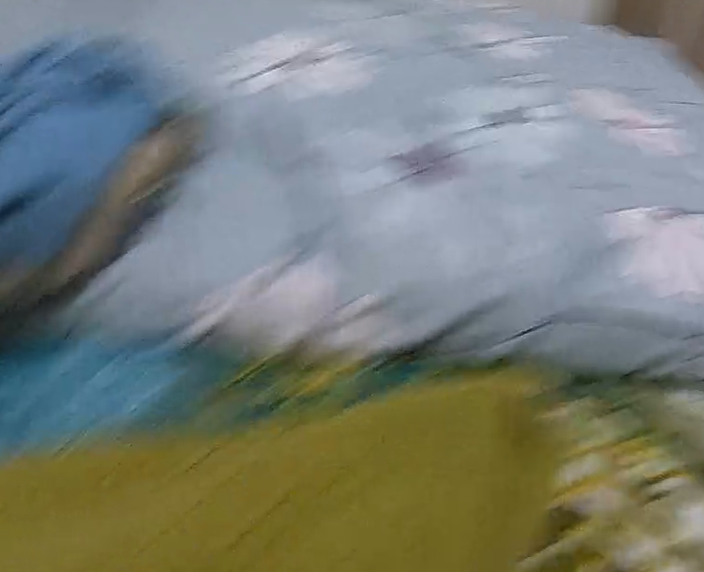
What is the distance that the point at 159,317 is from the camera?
39.0 centimetres

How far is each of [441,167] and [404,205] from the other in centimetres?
7.7

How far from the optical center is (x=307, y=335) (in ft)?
1.28

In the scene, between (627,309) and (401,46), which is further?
(401,46)

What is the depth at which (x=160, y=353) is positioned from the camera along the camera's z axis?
0.39m

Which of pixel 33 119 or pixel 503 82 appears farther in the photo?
pixel 503 82

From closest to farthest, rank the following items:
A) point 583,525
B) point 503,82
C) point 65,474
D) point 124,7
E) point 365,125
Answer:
point 65,474 < point 583,525 < point 365,125 < point 503,82 < point 124,7

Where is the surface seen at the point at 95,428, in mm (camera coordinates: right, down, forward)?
(-167, 87, 341)

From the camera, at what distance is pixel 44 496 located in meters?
0.25

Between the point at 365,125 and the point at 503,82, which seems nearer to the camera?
the point at 365,125

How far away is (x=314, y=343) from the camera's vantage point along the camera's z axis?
15.34 inches

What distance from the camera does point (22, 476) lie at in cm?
26.1

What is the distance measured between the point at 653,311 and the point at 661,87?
762 millimetres

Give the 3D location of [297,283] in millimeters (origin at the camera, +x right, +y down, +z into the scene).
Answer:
(-37, -2, 400)

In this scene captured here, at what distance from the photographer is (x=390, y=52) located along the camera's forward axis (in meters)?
0.83

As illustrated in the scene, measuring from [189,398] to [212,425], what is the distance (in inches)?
1.08

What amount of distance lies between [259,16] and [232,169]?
595mm

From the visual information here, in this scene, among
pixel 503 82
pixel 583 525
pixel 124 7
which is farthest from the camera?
pixel 124 7

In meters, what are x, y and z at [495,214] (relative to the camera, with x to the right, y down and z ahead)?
(0.114, -0.061, 0.451)

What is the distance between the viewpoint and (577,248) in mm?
431

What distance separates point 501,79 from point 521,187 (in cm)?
38.3

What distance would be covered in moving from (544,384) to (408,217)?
0.522 feet

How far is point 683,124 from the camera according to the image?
0.81 metres
